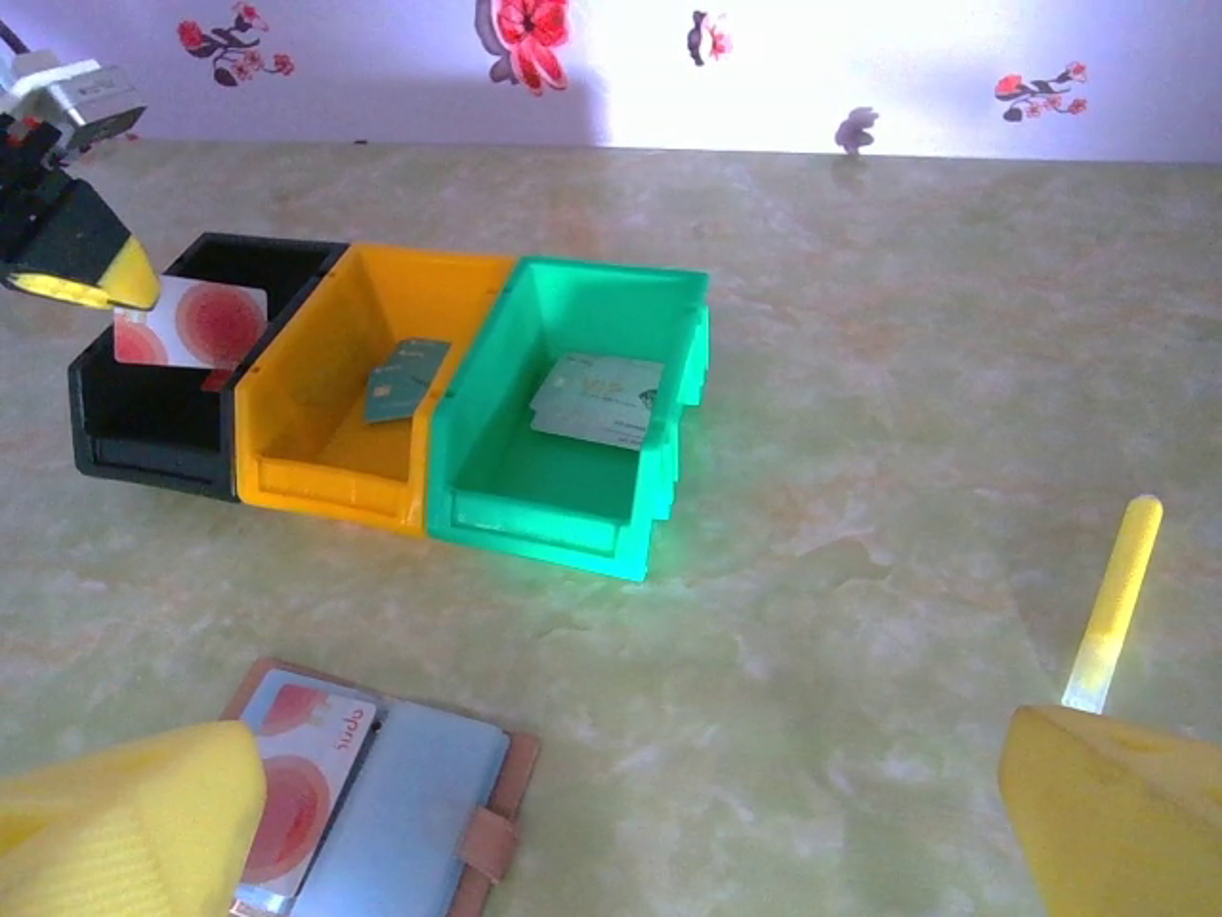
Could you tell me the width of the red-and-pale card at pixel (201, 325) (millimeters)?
51mm

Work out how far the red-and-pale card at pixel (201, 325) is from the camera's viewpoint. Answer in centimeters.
44.3cm

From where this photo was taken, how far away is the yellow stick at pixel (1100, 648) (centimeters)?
34.2cm

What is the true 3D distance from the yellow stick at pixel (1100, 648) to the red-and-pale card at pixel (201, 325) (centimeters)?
51.3cm

